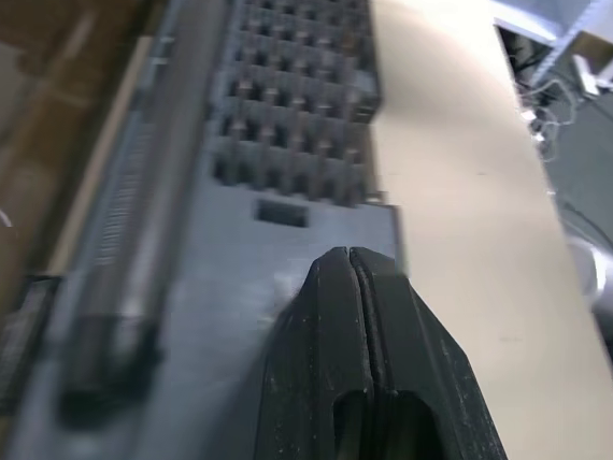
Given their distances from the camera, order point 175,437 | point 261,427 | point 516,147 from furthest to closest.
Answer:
point 516,147 > point 175,437 > point 261,427

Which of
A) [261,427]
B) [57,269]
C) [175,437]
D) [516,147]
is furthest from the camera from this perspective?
[516,147]

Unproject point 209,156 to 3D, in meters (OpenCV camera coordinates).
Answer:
(-0.025, -0.019, 0.110)

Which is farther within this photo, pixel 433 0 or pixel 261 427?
pixel 433 0

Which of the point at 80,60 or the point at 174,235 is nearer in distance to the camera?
the point at 174,235

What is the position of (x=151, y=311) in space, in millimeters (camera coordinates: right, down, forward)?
(-30, 16, 82)

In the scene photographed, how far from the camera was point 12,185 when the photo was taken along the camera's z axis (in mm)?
105

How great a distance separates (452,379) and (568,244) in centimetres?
12.9

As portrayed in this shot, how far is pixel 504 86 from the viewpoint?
0.211 metres

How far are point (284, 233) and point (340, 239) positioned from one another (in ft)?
0.048

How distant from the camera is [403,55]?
20.0cm

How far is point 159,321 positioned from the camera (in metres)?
0.083

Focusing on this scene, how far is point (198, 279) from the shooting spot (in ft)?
0.295

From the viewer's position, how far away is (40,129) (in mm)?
116

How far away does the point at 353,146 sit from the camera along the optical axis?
0.411 ft

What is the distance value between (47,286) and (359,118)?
99 millimetres

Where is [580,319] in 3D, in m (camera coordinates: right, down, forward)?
(0.092, 0.030, 0.141)

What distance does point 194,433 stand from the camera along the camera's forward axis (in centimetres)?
7.5

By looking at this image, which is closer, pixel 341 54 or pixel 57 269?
pixel 57 269

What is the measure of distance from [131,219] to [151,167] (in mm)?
15

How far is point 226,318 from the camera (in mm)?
87

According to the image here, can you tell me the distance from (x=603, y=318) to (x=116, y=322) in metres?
0.304

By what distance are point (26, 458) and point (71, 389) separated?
12 millimetres
